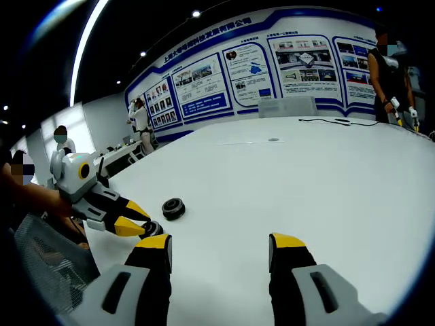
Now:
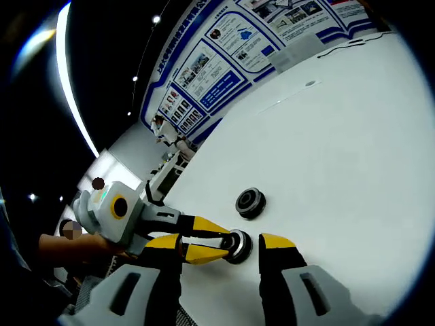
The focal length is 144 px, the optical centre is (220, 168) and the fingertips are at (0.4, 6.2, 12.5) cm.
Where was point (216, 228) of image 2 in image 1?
[142, 213]
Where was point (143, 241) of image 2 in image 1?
[88, 205]
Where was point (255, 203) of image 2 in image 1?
[176, 209]
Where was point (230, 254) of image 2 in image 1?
[145, 234]
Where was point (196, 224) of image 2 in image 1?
[129, 205]
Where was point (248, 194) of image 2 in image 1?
[174, 201]
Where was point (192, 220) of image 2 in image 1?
[126, 201]
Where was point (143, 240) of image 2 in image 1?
[88, 204]
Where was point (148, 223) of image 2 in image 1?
[95, 194]
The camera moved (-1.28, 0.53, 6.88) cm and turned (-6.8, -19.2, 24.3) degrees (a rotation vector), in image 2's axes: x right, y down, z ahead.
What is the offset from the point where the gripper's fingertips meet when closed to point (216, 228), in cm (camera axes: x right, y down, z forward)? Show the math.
In image 1: (142, 213)
Lens distortion: too large to triangulate
Estimated depth: about 16.6 cm
Right of the camera: about -0.5 cm
Down from the camera: about 7.4 cm
From the fingertips = (right, down, depth) - fingertips = (-0.5, 7.4, 16.6) - (0.4, 6.2, 12.5) = (-0.9, 1.2, 4.1) cm
Between the fingers? no
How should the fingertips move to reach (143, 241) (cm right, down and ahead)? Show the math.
In image 1: (88, 205)
Lens distortion: too large to triangulate
Estimated depth: about 14.7 cm
Right of the camera: about -9.7 cm
Down from the camera: about 9.3 cm
From the fingertips = (right, down, depth) - fingertips = (-9.7, 9.3, 14.7) - (0.4, 6.2, 12.5) = (-10.1, 3.1, 2.2) cm
Between the fingers? no
